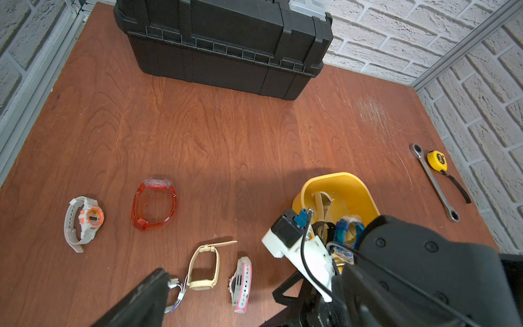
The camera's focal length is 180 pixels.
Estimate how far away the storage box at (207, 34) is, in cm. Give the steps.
Physical size ≈ 39.0 cm
Opposite edges: (115, 18), (323, 56)
Apparent size = sqrt((323 - 115)^2 + (56 - 18)^2) = 211 px
Depth = focal length * physical size / apparent size = 180 * 39.0 / 211 = 33.3 cm
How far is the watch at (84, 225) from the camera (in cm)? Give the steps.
Physical size ≈ 4.9 cm
Opposite edges: (64, 219), (97, 229)
Apparent size = sqrt((97 - 64)^2 + (229 - 219)^2) = 34 px
Depth = focal length * physical size / apparent size = 180 * 4.9 / 34 = 25.9 cm
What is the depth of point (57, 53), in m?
0.380
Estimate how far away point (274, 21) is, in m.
0.332
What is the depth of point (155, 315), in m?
0.080
